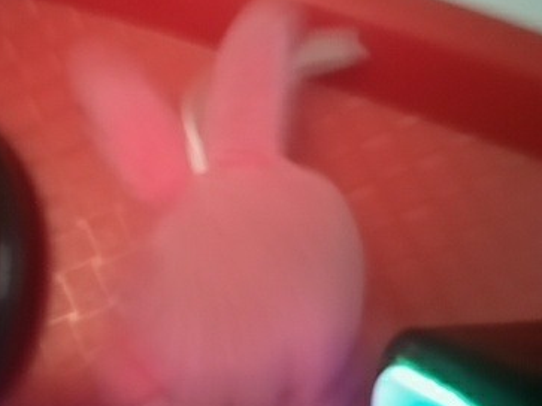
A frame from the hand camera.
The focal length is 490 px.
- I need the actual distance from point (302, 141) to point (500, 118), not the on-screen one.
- 43 mm
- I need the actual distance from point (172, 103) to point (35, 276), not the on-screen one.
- 48 mm
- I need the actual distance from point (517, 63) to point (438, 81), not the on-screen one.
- 15 mm
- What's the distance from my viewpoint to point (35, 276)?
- 97 mm
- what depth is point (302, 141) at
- 113 mm
